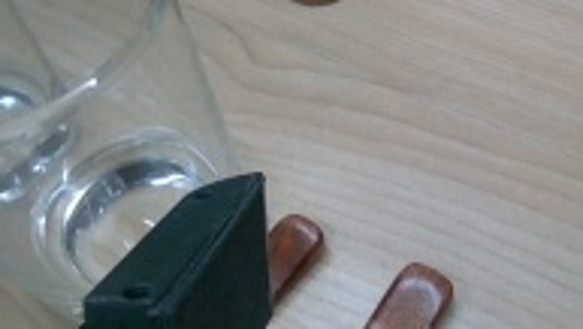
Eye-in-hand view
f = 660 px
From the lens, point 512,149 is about 19.8 centimeters away.
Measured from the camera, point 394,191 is 19.9 centimeters away.
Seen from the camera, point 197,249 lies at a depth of 8.2 centimeters.
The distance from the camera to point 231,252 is 8.6 centimeters.
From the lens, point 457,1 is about 24.7 centimeters away.
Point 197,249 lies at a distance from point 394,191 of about 12.5 centimeters.
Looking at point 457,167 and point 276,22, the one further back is point 276,22.
